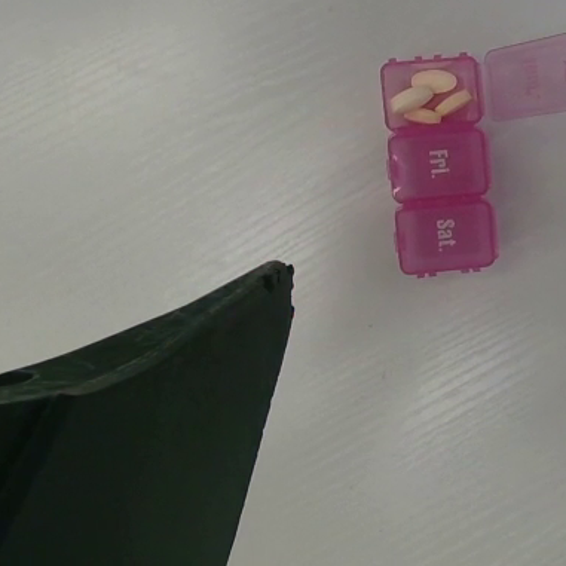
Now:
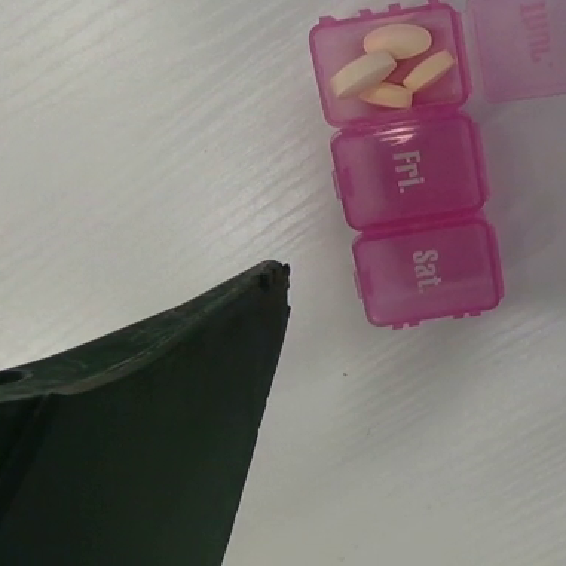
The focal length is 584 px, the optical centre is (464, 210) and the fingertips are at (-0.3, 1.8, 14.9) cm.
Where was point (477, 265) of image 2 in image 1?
[481, 233]
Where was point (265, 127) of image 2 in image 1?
[332, 134]
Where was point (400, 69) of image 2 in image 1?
[434, 99]
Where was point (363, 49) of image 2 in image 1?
[410, 84]
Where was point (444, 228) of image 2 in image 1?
[460, 205]
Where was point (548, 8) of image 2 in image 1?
[538, 61]
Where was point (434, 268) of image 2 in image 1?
[451, 232]
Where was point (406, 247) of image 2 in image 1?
[432, 216]
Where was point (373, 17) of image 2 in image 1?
[423, 61]
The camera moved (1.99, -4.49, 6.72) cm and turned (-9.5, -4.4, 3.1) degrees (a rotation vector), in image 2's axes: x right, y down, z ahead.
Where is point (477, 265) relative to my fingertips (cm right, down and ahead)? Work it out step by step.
Same point in image 1: (481, 233)
Lens distortion: small
Without the rotation = (481, 233) rotated by (9.5, 4.4, -3.1) degrees = (525, 133)
Parallax in y = 133 - 265 = -132 px
Pixels from centre = 133 - 210 = -77 px
Depth = (focal length · move down - pixels from centre · move ahead) / parallax = (584 · (-4.49) - (-77) · 6.72) / (-132) = (-2622.16 - (-517.44)) / (-132) = -2104.72 / (-132) = 15.9 cm
Right of the camera = (x - centre x) · depth / focal length = (477 - 464) · 15.9 / 584 = 0.4 cm
Down from the camera = (y - centre y) · depth / focal length = (265 - 210) · 15.9 / 584 = 1.5 cm
From the fingertips = (right, down, depth) - fingertips = (0.4, 1.5, 15.9) - (-0.3, 1.8, 14.9) = (0.7, -0.3, 1.0) cm
Between the fingers? maybe
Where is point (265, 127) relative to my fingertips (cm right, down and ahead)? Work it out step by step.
Same point in image 1: (332, 134)
Lens distortion: small
Without the rotation = (332, 134) rotated by (9.5, 4.4, -3.1) degrees = (368, 41)
Parallax in x = 368 - 265 = 103 px
Pixels from centre = 368 - 464 = -96 px
Depth = (focal length · move right - pixels from centre · move ahead) / parallax = (584 · 1.99 - (-96) · 6.72) / 103 = (1162.16 - (-645.12)) / 103 = 1807.28 / 103 = 17.5 cm
Right of the camera = (x - centre x) · depth / focal length = (265 - 464) · 17.5 / 584 = -6.0 cm
Down from the camera = (y - centre y) · depth / focal length = (127 - 210) · 17.5 / 584 = -2.5 cm
From the fingertips = (right, down, depth) - fingertips = (-6.0, -2.5, 17.5) - (-0.3, 1.8, 14.9) = (-5.7, -4.3, 2.6) cm
Between the fingers? no
